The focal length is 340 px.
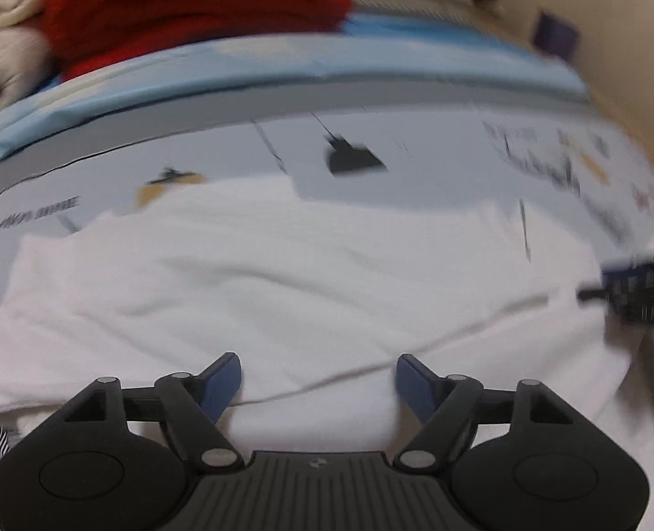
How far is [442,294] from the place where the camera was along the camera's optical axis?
0.694 feet

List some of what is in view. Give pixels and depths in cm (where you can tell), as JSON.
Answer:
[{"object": "white garment", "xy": [284, 282], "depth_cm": 19.7}, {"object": "pale printed sheet", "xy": [420, 174], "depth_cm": 31.3}, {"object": "red knit garment", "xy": [194, 14], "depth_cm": 41.8}, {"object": "light blue cloth band", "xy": [284, 73]}]

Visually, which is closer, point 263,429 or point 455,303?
point 263,429

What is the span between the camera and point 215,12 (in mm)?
429

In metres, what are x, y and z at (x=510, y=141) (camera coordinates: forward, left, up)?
(0.401, -0.257, 0.176)

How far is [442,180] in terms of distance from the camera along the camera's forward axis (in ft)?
1.02

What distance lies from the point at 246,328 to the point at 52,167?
299mm

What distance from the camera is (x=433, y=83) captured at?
483 millimetres

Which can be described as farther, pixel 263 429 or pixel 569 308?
pixel 569 308

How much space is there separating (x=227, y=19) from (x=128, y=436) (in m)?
0.62

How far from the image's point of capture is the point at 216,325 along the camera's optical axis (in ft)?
0.58

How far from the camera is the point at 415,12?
3.120 ft

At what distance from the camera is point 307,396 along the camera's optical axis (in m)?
0.16

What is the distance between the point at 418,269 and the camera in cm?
22.5

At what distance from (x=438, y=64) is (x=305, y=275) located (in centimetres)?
52.7

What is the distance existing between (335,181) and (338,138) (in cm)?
7.3

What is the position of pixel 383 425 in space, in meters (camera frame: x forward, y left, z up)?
(0.157, -0.029, -0.081)

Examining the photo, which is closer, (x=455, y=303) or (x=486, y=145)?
(x=455, y=303)
